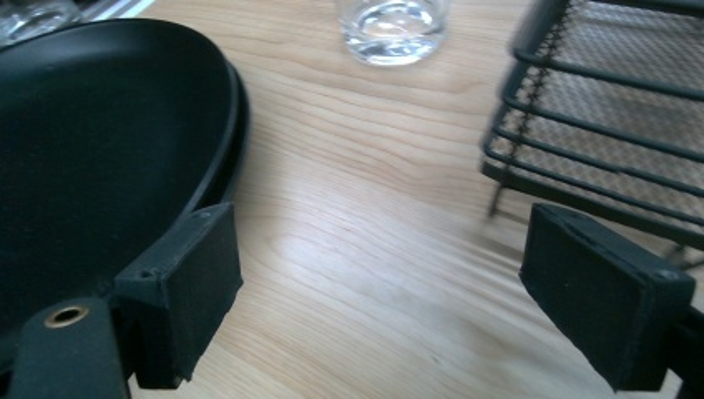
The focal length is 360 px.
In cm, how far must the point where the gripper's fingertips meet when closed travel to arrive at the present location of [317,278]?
4.8

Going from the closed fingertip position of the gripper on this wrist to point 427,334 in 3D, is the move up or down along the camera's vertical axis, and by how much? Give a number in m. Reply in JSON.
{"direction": "down", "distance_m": 0.041}

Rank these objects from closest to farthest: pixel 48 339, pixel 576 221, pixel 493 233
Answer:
1. pixel 48 339
2. pixel 576 221
3. pixel 493 233

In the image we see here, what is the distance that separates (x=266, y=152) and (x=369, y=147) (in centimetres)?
5.5

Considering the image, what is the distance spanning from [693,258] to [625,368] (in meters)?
0.101

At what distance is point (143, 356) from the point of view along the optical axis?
64mm

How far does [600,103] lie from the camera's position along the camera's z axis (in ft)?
0.585

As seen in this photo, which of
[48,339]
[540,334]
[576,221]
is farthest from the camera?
[540,334]

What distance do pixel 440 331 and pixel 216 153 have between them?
0.355 feet

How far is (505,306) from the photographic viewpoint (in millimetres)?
132

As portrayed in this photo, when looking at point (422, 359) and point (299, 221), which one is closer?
point (422, 359)

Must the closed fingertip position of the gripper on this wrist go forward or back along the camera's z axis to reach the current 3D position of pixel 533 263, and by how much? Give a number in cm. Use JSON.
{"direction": "back", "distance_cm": 2.2}

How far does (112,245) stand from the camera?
0.160 m

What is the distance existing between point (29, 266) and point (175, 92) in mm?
110

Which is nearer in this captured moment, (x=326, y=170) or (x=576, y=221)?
(x=576, y=221)

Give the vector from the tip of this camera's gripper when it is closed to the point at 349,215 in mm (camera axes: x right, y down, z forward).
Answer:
(-9, -2, 51)

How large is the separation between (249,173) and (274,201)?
0.96 inches

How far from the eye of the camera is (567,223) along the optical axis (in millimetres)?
81

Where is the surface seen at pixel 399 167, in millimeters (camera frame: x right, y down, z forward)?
(24, -16, 174)

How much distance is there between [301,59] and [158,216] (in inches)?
5.26

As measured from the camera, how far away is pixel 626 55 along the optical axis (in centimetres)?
19.3

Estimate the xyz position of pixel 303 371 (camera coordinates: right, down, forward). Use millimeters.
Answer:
(-17, 62, 129)

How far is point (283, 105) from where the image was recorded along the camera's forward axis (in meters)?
0.210

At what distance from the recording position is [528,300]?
0.132 metres

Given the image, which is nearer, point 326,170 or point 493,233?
point 493,233

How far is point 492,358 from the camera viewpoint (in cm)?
12.3

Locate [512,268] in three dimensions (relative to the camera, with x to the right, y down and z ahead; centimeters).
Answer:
(6.3, 2.6, 13.9)
